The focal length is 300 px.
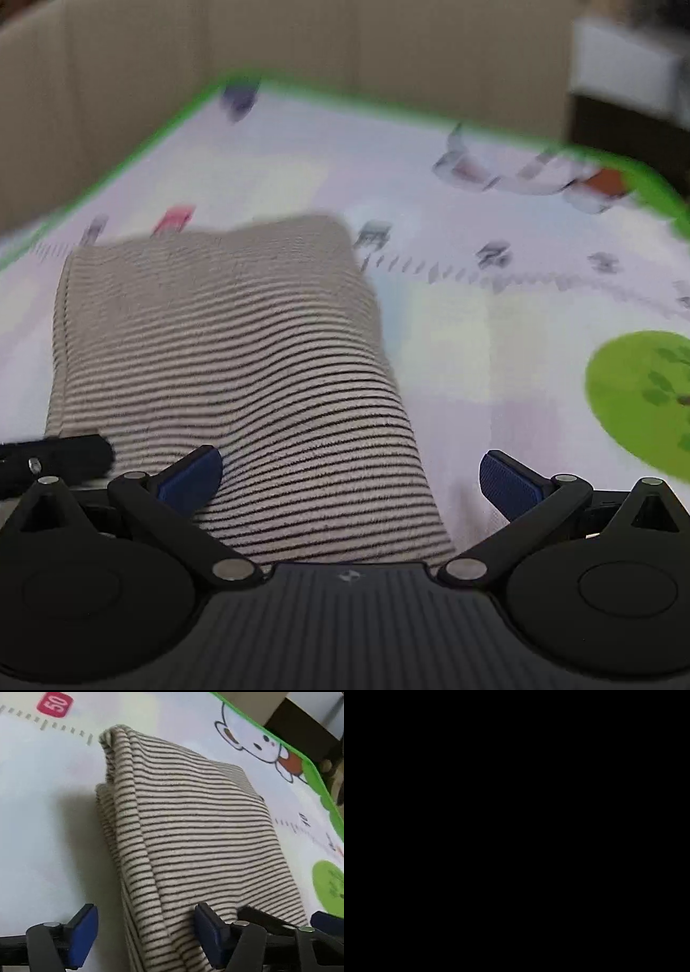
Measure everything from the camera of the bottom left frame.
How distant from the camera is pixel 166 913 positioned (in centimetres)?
13.5

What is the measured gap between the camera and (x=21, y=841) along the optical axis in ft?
0.602

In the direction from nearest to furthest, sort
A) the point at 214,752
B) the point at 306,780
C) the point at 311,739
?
the point at 214,752 → the point at 306,780 → the point at 311,739

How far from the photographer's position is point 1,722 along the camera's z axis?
0.239m

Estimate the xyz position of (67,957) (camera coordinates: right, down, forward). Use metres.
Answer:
(-0.036, 0.044, 0.094)

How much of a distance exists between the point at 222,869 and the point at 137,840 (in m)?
0.049

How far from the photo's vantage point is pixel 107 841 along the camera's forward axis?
221 millimetres

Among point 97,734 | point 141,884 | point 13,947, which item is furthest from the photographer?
point 97,734

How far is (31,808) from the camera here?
204 millimetres

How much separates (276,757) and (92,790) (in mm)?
466

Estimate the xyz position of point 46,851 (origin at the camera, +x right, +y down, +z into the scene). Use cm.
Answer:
(-8.5, 1.3, 19.1)

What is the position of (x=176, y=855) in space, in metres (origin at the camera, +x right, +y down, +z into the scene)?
(0.002, 0.012, 0.147)

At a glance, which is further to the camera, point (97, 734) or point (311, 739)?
point (311, 739)

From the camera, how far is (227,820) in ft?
0.579

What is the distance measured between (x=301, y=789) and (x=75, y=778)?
1.635 feet

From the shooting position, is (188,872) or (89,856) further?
(89,856)

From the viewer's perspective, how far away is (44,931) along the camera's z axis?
91 mm

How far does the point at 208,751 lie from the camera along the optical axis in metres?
0.432

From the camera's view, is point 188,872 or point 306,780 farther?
point 306,780

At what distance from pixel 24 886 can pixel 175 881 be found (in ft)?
0.314

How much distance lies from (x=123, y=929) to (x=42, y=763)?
6.15 inches

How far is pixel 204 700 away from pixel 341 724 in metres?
0.777

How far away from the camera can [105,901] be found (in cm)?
19.3
